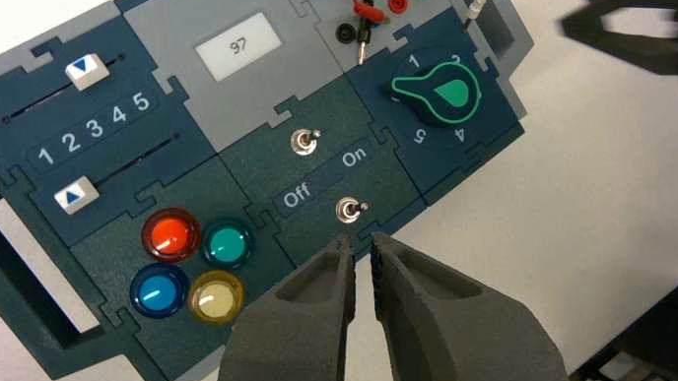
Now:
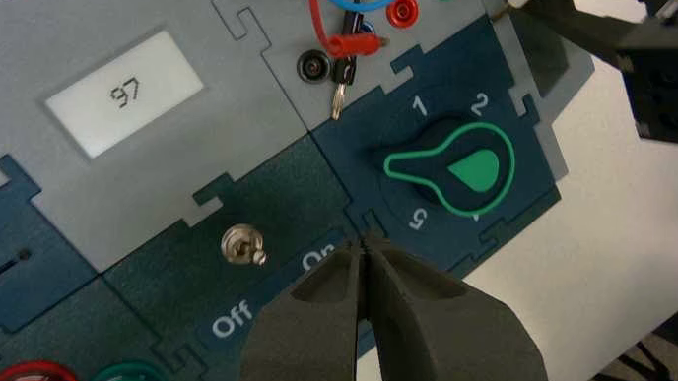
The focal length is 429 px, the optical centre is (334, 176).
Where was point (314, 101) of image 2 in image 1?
[347, 54]
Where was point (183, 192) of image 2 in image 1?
[268, 105]
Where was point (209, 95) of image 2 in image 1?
[285, 48]
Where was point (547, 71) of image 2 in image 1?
[501, 45]
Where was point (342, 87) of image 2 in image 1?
[363, 44]
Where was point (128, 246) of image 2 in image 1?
[235, 137]
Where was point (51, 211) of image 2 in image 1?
[193, 110]
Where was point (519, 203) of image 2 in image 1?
[493, 132]
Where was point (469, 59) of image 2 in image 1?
[444, 33]
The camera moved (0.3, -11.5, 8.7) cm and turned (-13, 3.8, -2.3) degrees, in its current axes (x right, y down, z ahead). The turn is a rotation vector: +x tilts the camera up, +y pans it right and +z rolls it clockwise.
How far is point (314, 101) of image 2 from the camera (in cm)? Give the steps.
In image 1: (347, 54)
Lens distortion: small
Corrected for the turn = (347, 54) rotated by (13, -3.8, 2.3) degrees = (326, -60)
Shift in y = -60 − 101 = -161 px
Pixels from centre = -60 − 176 = -236 px
Depth = (focal length × move down − pixels from centre × move ahead) ÷ shift = (429 × (-11.5) − (-236) × 8.7) ÷ (-161) = (-4933.5 − (-2053.2)) ÷ (-161) = -2880.3 ÷ (-161) = 17.9 cm
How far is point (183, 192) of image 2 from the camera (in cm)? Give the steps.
In image 1: (268, 105)
Lens distortion: small
Corrected for the turn = (268, 105) rotated by (13, -3.8, 2.3) degrees = (238, -6)
Shift in y = -6 − 192 = -198 px
Pixels from centre = -6 − 176 = -182 px
Depth = (focal length × move down − pixels from centre × move ahead) ÷ shift = (429 × (-11.5) − (-182) × 8.7) ÷ (-198) = (-4933.5 − (-1583.4)) ÷ (-198) = -3350.1 ÷ (-198) = 16.9 cm
